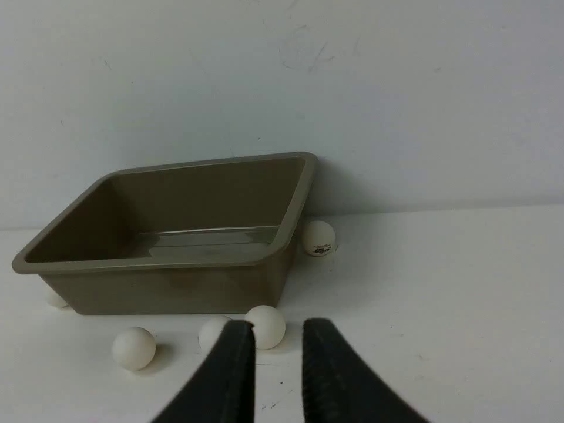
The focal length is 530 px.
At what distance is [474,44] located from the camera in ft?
1.816

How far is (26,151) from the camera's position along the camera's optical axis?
0.784 meters

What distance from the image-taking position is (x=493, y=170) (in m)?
0.620

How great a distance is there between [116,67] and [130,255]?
239 millimetres

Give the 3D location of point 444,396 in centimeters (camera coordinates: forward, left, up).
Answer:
(41.2, -12.4, -14.1)

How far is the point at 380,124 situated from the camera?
2.050 feet

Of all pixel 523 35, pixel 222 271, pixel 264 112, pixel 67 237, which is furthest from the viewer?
pixel 264 112

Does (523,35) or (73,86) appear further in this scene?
(73,86)

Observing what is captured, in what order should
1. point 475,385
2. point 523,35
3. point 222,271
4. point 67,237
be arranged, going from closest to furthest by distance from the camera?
point 475,385 < point 222,271 < point 523,35 < point 67,237

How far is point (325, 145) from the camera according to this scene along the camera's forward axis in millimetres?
657

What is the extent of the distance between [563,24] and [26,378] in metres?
0.592

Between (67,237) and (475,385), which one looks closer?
(475,385)

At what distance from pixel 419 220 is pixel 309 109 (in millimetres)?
184

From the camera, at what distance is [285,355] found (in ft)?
1.509

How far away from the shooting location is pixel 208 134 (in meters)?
0.691

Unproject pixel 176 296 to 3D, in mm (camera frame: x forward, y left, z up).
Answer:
(497, 99, -81)

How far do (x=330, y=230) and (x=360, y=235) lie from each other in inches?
1.65

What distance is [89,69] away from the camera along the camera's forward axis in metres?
0.683

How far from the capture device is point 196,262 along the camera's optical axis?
44.7 cm

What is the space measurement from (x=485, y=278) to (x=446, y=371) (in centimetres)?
13.4

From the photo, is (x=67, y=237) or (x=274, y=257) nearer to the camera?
(x=274, y=257)

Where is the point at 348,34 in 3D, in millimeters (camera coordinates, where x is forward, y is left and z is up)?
(580, -71, 190)

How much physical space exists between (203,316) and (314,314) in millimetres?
106
